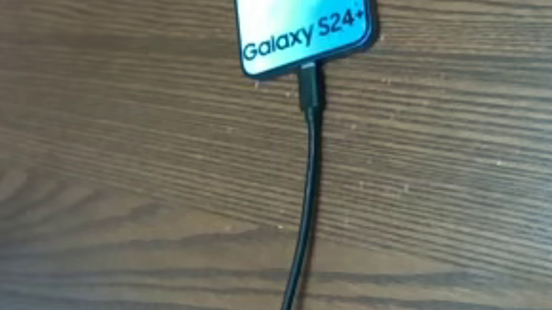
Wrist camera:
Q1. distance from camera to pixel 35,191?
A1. 42.3 cm

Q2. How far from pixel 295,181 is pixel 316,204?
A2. 1.7 cm

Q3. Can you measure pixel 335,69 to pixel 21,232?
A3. 24.8 cm

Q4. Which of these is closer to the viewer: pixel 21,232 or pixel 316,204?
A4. pixel 316,204

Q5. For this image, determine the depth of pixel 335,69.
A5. 29.4 cm

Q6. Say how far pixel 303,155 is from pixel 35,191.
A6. 20.5 cm

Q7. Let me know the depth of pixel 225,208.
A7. 32.7 cm

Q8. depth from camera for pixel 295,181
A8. 30.2 cm

